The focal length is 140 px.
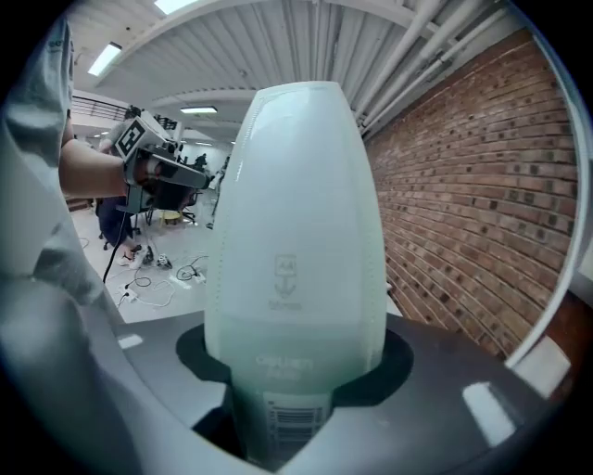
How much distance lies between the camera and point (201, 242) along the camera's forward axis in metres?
1.993

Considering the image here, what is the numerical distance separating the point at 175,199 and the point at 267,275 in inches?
10.31

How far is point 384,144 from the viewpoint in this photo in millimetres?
1395

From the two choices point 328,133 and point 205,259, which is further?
point 205,259

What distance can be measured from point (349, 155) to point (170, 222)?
317.5 centimetres

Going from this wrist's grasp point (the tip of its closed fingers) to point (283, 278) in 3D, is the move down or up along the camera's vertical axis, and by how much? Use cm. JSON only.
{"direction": "up", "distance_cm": 3.5}

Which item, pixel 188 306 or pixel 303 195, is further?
pixel 188 306

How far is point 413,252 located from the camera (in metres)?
0.723

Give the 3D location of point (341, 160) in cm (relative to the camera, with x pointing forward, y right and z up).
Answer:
(7.0, 2.5, 4.1)

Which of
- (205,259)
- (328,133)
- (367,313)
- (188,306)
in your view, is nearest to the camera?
(367,313)

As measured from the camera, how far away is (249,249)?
62 mm

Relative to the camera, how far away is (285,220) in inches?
2.49

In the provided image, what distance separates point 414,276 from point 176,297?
1883 mm

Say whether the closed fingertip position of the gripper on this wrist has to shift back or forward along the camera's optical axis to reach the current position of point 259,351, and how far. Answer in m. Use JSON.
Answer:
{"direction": "back", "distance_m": 0.056}

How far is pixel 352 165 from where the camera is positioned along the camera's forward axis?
0.229 feet

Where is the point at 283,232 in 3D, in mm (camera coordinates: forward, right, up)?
(62, -6, 1)

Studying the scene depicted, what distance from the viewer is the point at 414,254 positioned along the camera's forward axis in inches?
28.00

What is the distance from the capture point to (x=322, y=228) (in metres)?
0.062

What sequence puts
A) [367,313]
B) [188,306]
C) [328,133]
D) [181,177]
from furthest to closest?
[188,306]
[181,177]
[328,133]
[367,313]

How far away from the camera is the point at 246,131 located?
0.263ft

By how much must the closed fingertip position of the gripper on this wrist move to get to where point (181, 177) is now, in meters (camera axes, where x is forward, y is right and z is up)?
(0.064, -0.170, 0.142)

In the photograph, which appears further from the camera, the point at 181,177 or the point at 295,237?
the point at 181,177

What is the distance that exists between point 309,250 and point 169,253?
2203 millimetres

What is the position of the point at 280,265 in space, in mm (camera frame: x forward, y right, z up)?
(59, -7, -13)

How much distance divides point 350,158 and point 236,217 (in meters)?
0.070

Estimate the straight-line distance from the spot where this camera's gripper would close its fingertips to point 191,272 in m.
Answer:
1.782
